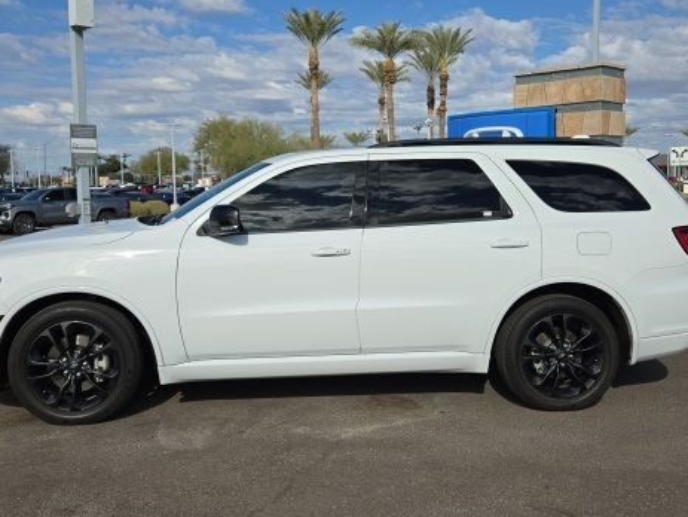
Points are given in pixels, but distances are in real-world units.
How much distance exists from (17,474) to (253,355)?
1.52m

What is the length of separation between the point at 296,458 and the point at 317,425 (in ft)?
1.72

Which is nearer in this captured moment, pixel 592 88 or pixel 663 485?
pixel 663 485

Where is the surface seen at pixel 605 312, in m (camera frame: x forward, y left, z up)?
(5.19, -1.87, -0.39)

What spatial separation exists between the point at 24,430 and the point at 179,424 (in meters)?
0.99

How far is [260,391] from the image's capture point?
5520 mm

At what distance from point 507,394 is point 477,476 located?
1441 mm

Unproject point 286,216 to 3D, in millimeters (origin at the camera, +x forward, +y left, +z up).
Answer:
(4875, 386, 284)

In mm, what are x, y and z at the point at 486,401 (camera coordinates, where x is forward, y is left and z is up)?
(5238, -1022, -1024)

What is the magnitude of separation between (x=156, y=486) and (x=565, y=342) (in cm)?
279

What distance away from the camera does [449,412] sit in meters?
5.03

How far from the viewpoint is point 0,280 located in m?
4.71

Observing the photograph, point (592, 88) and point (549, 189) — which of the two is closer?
point (549, 189)

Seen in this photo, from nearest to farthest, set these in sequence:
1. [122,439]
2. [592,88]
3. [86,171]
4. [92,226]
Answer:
[122,439], [92,226], [86,171], [592,88]

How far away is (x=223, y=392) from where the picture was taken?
5.51 m

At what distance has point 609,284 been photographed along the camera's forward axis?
16.3 feet

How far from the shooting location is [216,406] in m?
5.21

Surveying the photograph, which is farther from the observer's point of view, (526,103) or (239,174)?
(526,103)

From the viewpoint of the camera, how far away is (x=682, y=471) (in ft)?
13.3

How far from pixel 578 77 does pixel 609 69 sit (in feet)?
2.11

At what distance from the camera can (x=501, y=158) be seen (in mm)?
5097

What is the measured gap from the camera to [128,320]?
15.8ft

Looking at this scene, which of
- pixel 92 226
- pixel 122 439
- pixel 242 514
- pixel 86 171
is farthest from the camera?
pixel 86 171
